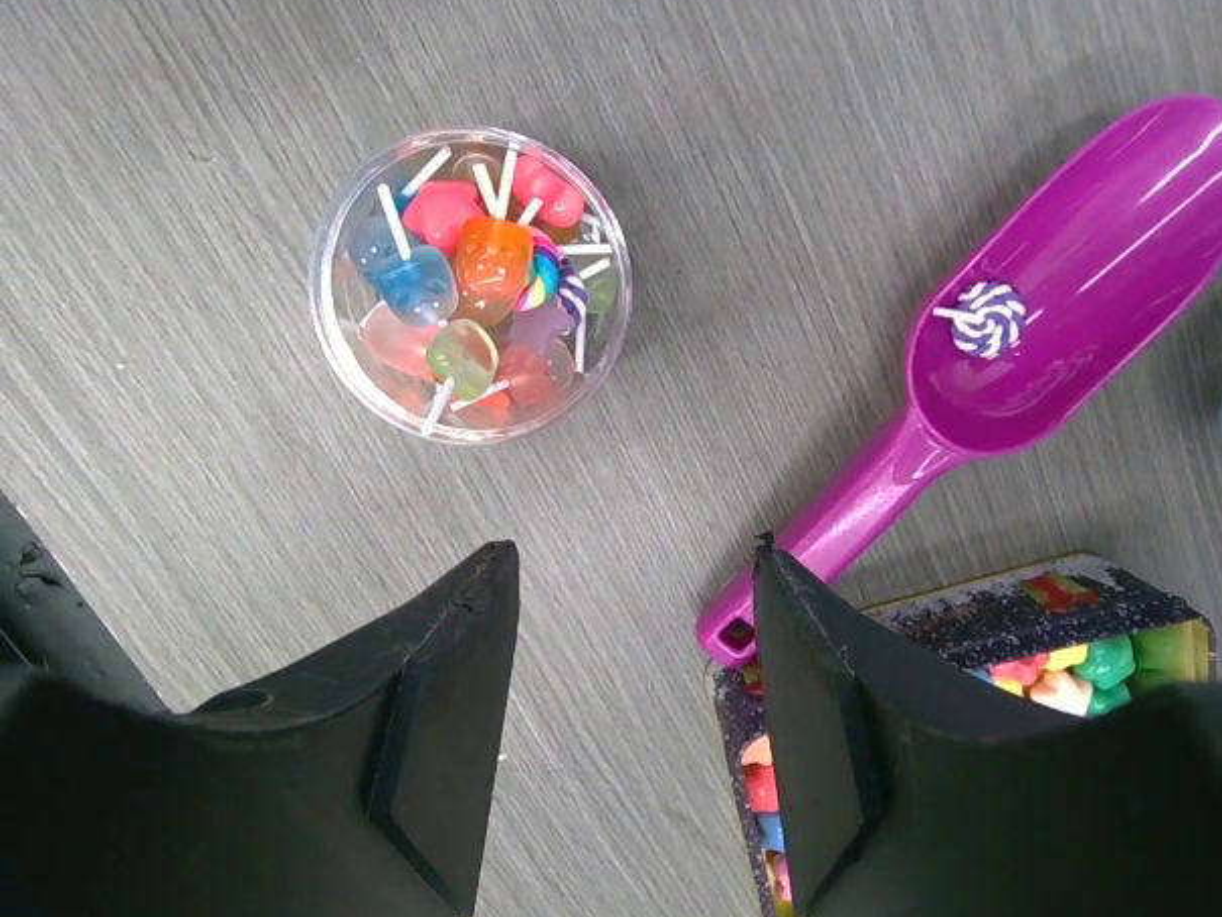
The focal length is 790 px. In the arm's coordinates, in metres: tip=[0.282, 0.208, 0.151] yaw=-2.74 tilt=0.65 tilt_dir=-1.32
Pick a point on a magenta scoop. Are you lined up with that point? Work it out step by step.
Magenta scoop: at (1134, 227)
Where the gripper would land, going straight down: (596, 433)
Offset right in the image: about 0.161 m
Offset up in the image: about 0.071 m
Image right, in the arm's axes = (cos(yaw), sin(yaw)) = (cos(-2.74), sin(-2.74)) = (-0.920, -0.391)
Image up, in the arm's axes = (-sin(yaw), cos(yaw)) = (0.391, -0.920)
Move = offset right * image right + offset up * image up = 0.161 * (-0.920, -0.391) + 0.071 * (0.391, -0.920) = (-0.120, -0.128) m
Target = tip + move = (0.282, 0.208) + (-0.120, -0.128) = (0.162, 0.080) m
Distance to move = sqrt((-0.120)^2 + (-0.128)^2) = 0.175 m
Lined up (within 0.02 m)? 0.175 >= 0.02, so no
